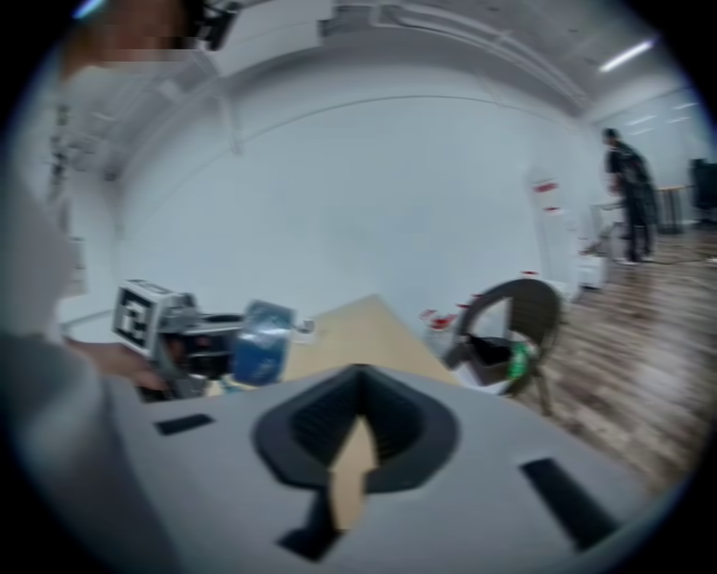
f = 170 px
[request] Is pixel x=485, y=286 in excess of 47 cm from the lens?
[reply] yes
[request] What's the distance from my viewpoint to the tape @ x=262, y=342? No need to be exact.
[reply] around 13 cm
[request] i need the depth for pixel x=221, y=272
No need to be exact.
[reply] around 98 cm
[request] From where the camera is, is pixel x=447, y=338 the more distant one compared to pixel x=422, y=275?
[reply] no
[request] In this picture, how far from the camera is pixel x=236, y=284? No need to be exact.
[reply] around 100 cm
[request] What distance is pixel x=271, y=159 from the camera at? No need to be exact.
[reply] around 94 cm
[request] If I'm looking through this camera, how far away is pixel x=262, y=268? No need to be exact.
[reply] around 100 cm
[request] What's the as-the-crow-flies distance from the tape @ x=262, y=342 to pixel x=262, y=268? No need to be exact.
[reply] around 104 cm
